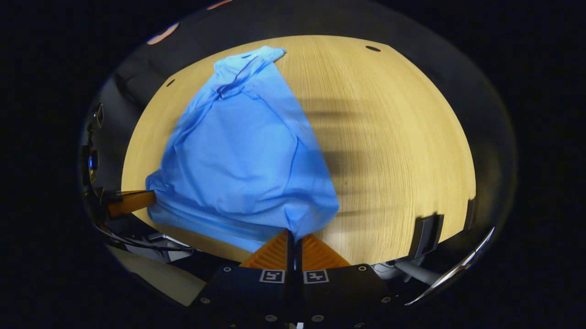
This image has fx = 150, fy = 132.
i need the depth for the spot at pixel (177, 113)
Its depth is about 0.265 m.
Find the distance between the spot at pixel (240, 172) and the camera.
About 0.188 m from the camera.
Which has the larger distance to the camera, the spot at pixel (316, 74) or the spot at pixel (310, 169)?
The spot at pixel (316, 74), I'd say.
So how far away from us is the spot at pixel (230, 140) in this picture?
Its depth is about 0.204 m.
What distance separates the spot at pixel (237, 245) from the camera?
0.165 m or so.
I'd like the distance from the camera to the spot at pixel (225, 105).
Its depth is about 0.228 m.
